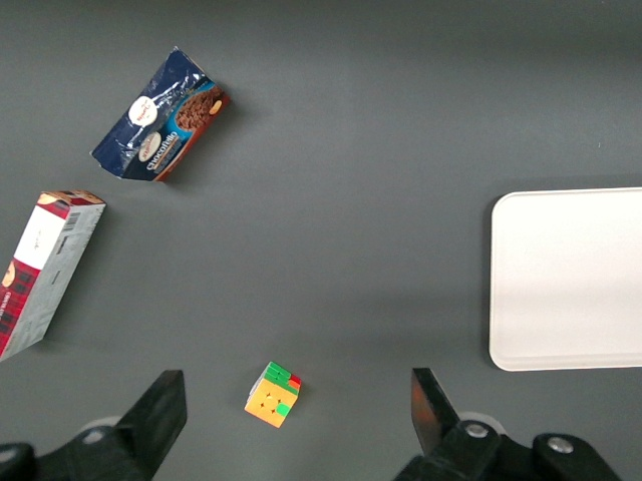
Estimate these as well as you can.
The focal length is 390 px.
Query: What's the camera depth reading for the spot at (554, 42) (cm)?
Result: 52.4 cm
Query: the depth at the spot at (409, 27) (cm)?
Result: 52.3 cm
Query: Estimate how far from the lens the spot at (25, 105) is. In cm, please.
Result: 54.2 cm
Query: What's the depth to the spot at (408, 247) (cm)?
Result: 56.4 cm
